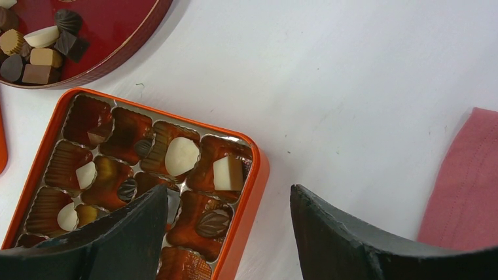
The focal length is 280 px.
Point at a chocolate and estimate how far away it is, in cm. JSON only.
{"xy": [71, 45], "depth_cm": 29.8}
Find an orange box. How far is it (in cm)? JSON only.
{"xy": [247, 205], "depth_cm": 21.4}
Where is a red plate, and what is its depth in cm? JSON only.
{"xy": [121, 21], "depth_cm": 30.5}
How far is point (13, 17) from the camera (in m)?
0.34
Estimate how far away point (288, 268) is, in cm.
22.6
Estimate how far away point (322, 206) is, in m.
0.11
